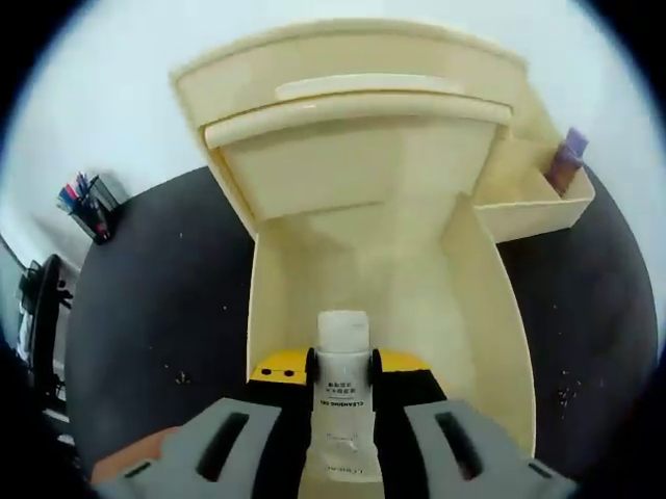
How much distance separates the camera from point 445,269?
0.149 m

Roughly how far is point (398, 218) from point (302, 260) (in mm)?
69

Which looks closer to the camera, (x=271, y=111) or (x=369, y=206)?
(x=271, y=111)

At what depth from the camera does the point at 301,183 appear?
0.304ft

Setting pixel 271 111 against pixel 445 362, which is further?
pixel 445 362

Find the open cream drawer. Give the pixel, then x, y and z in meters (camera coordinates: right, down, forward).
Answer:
(479,312), at (0.085, 0.038, 0.108)

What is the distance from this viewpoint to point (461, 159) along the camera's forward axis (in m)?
0.087

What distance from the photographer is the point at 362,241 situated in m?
0.140

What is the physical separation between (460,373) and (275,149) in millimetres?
159

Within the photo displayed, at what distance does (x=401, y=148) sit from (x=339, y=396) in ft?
0.384

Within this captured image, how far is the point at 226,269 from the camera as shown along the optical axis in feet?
0.560

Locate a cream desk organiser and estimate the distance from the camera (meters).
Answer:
[343,73], 0.053 meters

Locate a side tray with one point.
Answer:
(541,198)

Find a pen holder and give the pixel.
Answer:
(88,203)

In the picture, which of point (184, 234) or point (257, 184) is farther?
point (184, 234)

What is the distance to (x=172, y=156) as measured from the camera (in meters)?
0.248

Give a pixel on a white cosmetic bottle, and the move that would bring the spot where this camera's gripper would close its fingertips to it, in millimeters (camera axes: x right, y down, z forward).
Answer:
[343, 390], offset (6, 18, -33)

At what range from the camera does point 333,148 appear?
79mm

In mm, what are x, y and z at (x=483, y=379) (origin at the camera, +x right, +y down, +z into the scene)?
(89, 79, 94)

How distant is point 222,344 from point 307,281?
3.20 inches

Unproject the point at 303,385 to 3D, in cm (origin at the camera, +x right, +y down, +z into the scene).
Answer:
(-1.3, 5.3, 7.4)

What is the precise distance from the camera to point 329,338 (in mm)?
100
